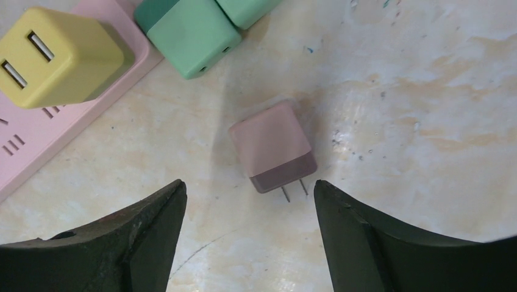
**Question:** In a 1x2 grid whose cells are indexed by increasing x, which cell contains the pink power strip @ [38, 130], column 1 or column 0?
**Answer:** Column 0.

**Question:** After a vertical flip (top swapped with bottom), which half of the image would the yellow plug @ [67, 55] be in, right or left?
**Answer:** Left.

**Question:** Which half of the frame is the worse place to drop a tool that must not touch the yellow plug @ [67, 55], right or left?
**Answer:** Left.

**Question:** From the camera's view, the space between the teal plug @ [187, 27] and the pink power strip @ [38, 130] lies on which side of the teal plug @ [187, 27], left or right?
**Answer:** Left.

**Question:** If a function returns true when its first argument is farther from the camera, does `check(the yellow plug @ [67, 55], the pink power strip @ [38, 130])` return true?
**Answer:** No.

